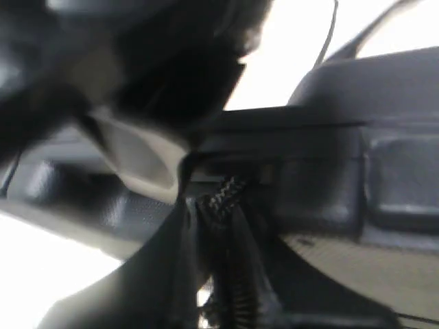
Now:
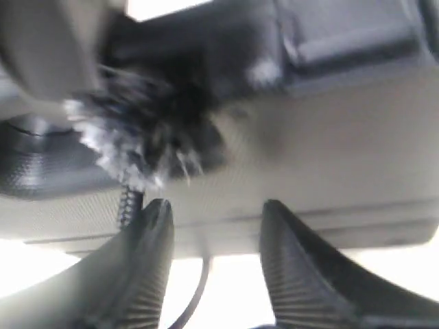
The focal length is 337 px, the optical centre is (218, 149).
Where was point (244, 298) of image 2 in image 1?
out of view
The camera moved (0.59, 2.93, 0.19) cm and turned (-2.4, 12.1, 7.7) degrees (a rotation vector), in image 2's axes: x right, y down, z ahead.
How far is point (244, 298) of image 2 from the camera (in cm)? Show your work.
Same point in image 1: out of view, so can't triangulate
Depth ≈ 27.8 cm
